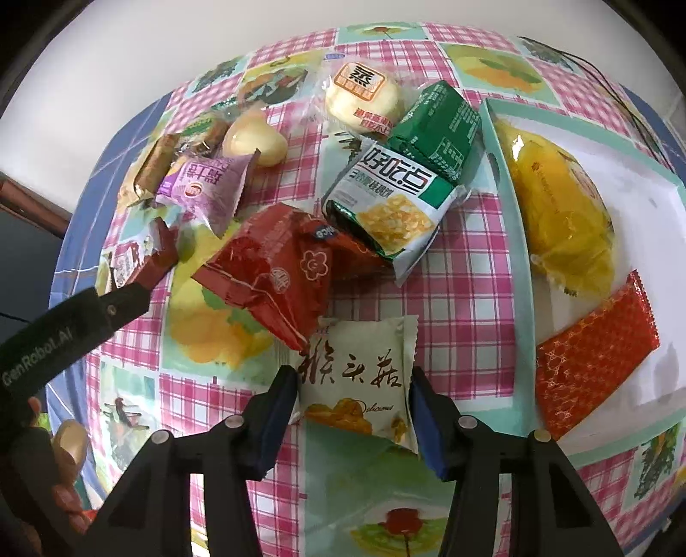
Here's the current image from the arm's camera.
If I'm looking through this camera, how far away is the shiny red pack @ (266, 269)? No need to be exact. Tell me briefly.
0.10 metres.
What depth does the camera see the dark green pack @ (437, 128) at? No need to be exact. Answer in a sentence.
It's about 0.12 metres away.
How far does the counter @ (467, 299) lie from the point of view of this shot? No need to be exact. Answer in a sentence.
It's roughly 0.13 metres from the lens.
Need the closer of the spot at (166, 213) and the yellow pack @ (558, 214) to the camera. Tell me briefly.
the yellow pack @ (558, 214)
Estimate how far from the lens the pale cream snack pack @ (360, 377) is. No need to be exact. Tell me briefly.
Somewhere near 0.11 metres.
